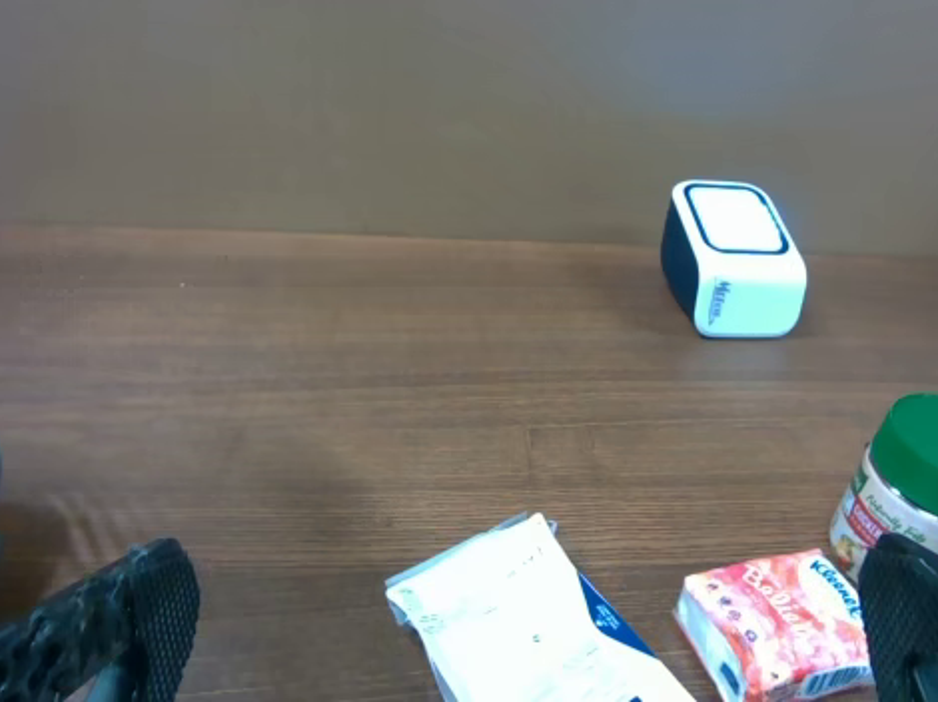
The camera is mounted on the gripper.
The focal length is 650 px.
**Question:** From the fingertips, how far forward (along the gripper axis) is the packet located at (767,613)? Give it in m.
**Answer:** 0.116 metres

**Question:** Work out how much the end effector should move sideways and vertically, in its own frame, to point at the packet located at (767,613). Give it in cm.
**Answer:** right 9.6 centimetres, down 14.0 centimetres

